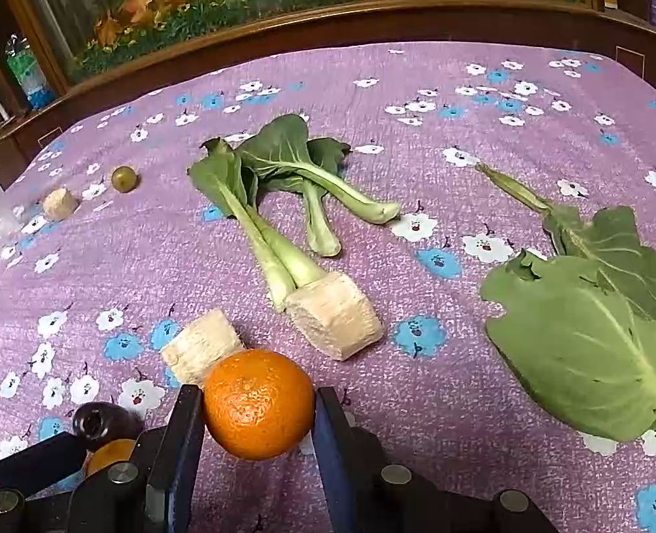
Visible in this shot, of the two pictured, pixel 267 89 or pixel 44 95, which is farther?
pixel 44 95

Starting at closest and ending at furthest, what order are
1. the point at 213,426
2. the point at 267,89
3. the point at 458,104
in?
the point at 213,426
the point at 458,104
the point at 267,89

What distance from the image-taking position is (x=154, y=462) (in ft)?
0.24

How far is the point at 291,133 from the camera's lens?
273 millimetres

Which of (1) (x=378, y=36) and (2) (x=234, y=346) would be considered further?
(1) (x=378, y=36)

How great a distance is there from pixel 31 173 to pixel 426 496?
582 mm

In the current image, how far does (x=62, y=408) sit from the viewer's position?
163 millimetres

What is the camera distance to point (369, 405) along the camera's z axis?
14.8 cm

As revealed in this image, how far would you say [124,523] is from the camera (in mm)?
58

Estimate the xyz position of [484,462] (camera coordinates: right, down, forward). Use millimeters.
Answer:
(58, 67, 123)

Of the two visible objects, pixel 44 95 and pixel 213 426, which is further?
pixel 44 95

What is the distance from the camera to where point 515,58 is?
15.74 inches

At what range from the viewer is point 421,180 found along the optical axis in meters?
0.25

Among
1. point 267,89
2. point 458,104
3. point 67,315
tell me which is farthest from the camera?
point 267,89

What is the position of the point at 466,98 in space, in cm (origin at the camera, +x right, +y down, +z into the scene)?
(13.4, -15.5, 33.6)

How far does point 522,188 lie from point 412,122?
125 millimetres

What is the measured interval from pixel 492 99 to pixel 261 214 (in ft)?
0.81

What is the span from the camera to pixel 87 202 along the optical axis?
32.5 cm

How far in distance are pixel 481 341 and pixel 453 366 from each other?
0.01 meters

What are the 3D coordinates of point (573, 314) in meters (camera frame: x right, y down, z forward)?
(0.103, 0.017, 0.143)

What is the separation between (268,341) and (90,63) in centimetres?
141.9

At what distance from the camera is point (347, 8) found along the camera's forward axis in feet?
3.12

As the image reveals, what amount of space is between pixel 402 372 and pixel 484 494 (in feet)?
0.20
